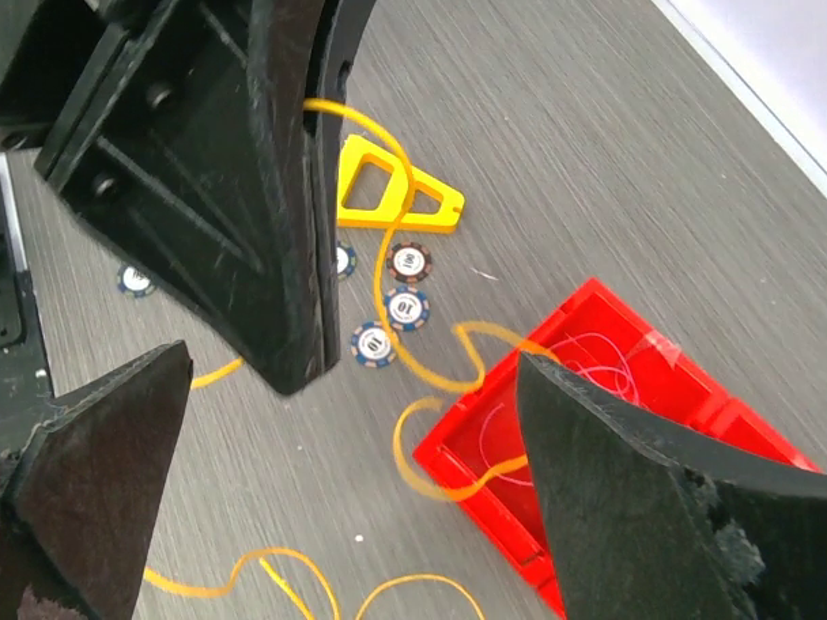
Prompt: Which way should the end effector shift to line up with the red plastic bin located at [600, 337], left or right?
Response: It's right for the red plastic bin located at [600, 337].

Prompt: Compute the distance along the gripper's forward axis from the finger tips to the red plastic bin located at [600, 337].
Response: That'd be 17.6 centimetres.

